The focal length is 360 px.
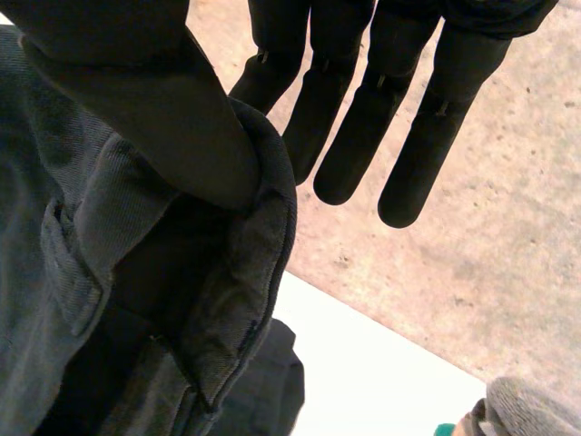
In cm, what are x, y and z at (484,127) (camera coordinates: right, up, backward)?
(31.1, 13.8, -56.1)

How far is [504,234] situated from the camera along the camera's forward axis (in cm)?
56.6

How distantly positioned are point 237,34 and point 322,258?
1.466 feet

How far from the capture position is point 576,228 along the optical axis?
0.53 metres

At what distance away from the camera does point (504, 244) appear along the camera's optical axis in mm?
567

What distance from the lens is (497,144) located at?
558mm

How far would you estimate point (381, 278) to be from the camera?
63.9 cm

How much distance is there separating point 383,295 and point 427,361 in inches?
5.12

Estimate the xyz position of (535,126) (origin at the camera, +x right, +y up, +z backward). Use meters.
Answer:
(0.377, 0.134, -0.539)

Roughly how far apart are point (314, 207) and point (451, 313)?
0.30 meters

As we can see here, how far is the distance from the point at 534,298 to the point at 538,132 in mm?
259

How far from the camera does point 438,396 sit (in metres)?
0.56

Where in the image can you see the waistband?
(237, 301)

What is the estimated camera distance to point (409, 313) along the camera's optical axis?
2.068 feet

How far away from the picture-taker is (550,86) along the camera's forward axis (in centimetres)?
52.8
